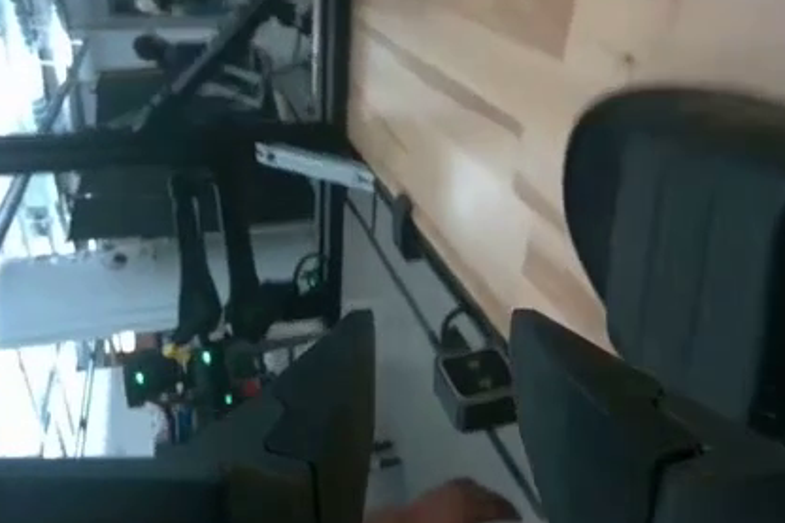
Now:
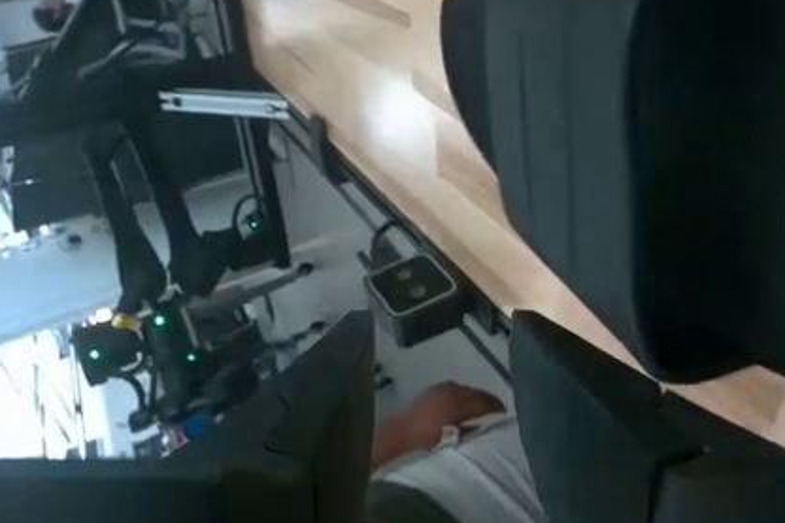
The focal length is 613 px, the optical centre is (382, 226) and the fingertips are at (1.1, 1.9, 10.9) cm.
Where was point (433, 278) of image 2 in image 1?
[499, 372]
